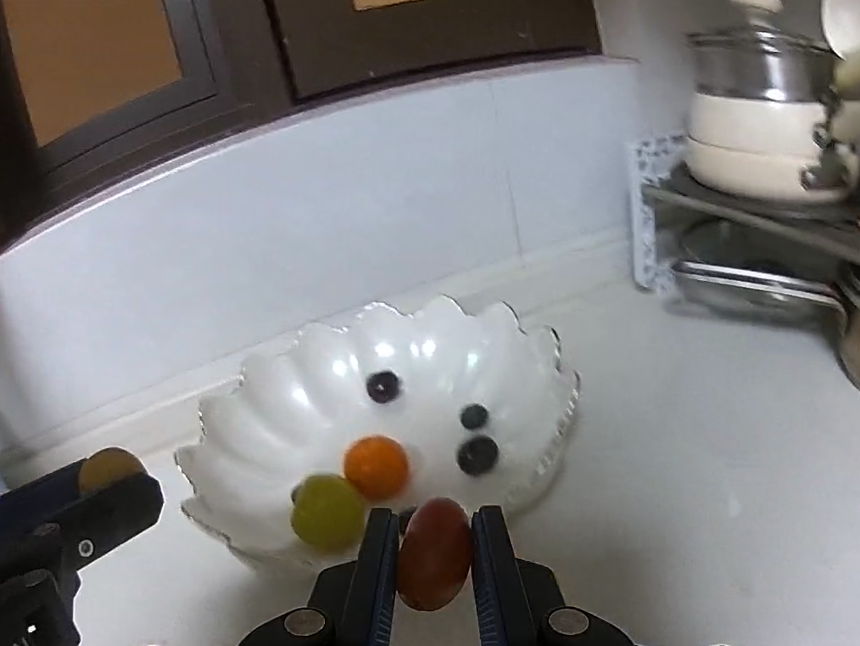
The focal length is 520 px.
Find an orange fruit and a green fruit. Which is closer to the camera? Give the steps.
Orange fruit: pixel (376, 466), depth ≈ 34.2 cm
Green fruit: pixel (326, 513), depth ≈ 30.4 cm
Depths: 30.4 < 34.2
Answer: green fruit
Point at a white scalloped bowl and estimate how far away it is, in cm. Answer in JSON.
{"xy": [291, 392], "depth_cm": 44.3}
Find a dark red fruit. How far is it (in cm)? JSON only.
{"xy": [435, 553], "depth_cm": 11.1}
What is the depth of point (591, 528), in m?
0.305
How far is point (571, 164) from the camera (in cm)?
49.6
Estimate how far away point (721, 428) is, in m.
0.346
